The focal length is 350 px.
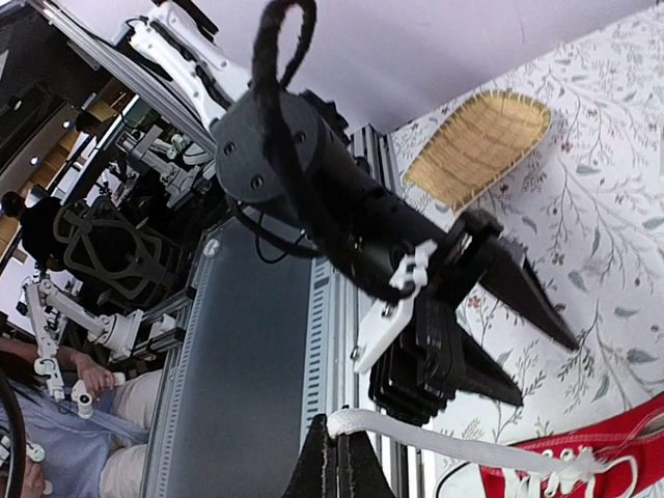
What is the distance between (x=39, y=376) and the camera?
62.2 centimetres

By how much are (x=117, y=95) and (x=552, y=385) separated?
4.698 meters

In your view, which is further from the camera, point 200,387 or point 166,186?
point 166,186

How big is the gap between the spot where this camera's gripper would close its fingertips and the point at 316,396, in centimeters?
35.5

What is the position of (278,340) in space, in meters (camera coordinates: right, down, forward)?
(-0.084, 0.144, 0.524)

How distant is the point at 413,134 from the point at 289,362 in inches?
17.12

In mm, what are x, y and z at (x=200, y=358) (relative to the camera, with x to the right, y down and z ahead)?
(-262, 220, 641)

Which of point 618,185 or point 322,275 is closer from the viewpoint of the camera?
point 618,185

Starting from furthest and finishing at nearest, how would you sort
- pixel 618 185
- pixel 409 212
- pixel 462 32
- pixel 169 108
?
pixel 169 108
pixel 462 32
pixel 618 185
pixel 409 212

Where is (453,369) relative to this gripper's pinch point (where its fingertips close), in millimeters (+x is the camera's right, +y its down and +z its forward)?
(38, -12, 14)

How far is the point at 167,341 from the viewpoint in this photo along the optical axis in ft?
2.430

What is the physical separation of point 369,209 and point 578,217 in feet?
0.906

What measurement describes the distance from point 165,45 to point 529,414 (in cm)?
47.4

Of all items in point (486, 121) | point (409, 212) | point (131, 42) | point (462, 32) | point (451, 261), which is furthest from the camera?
point (462, 32)

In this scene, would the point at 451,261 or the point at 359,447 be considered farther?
the point at 451,261

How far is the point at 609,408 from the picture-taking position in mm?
213

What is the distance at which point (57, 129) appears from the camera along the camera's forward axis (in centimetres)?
389.9

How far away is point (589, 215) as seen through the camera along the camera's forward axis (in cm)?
31.5

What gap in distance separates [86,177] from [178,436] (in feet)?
2.173

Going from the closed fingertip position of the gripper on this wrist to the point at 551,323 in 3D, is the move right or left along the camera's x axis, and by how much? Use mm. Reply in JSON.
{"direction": "right", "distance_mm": 111}

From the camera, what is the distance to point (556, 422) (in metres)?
0.239

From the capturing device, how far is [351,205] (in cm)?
20.0

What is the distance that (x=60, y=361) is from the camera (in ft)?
2.203

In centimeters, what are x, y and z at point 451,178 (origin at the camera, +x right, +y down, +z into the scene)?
(15.9, -9.1, 45.2)

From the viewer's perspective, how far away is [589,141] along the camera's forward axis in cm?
35.4

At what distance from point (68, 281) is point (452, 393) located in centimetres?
401.2

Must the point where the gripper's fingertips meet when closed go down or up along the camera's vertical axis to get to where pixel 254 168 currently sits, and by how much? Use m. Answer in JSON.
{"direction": "up", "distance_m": 0.087}
